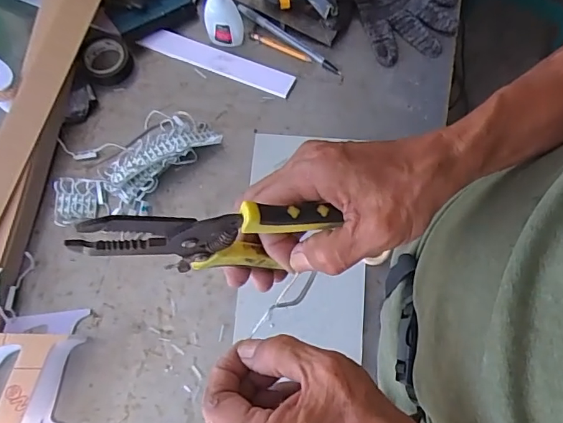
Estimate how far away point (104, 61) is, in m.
0.57
